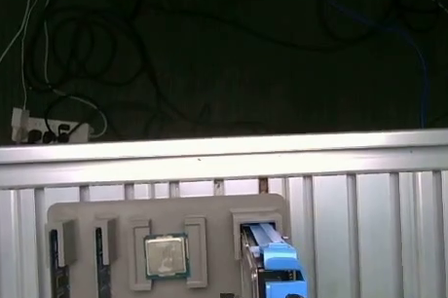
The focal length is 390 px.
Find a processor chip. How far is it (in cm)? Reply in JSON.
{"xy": [167, 257], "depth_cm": 32.3}
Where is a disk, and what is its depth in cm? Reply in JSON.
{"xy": [273, 259], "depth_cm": 18.6}
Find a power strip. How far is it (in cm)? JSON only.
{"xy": [50, 130], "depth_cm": 114.4}
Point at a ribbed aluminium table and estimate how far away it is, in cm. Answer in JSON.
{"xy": [419, 245], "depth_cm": 35.1}
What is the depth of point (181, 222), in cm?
33.3
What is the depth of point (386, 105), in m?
1.197
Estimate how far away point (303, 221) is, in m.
0.347
